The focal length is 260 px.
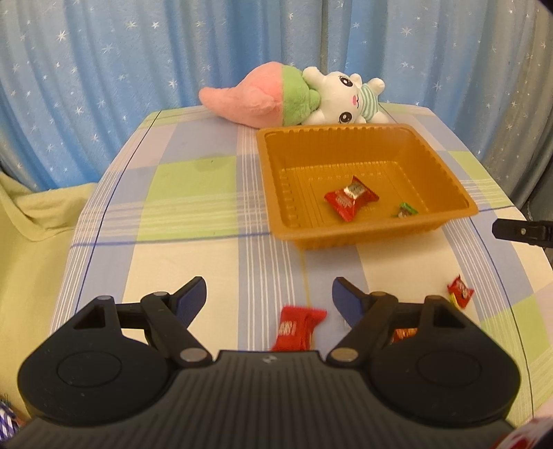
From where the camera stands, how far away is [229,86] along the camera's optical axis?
65.3 centimetres

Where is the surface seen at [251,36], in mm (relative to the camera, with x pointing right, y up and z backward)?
(-53, 511, -587)

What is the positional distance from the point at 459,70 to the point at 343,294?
0.94m

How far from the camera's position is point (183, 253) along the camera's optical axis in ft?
1.04

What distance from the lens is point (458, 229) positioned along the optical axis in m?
0.32

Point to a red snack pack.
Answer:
(297,326)

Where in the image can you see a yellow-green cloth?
[31,221]

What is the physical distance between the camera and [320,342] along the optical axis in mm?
240

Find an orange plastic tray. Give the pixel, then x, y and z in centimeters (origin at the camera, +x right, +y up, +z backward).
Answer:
(449, 193), at (25.5, 3.7, -30.1)

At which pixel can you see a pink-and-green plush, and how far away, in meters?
(255, 98), 0.389 meters

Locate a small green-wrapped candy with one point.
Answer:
(406,210)

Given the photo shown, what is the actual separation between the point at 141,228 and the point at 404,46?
30.14 inches

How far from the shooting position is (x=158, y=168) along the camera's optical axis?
1.439ft

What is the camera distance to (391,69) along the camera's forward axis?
582 millimetres

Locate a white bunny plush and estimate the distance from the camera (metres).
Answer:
[341,100], 0.438 metres

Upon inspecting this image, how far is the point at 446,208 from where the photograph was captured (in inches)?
12.11

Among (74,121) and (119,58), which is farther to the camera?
(74,121)

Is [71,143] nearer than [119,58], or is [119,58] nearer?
[119,58]

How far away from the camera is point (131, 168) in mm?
445

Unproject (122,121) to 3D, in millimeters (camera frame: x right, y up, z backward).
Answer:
(-473, 314, -684)

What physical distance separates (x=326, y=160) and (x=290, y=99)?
0.418ft

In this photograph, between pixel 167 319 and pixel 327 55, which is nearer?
pixel 167 319

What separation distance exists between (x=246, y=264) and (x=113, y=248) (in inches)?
7.93
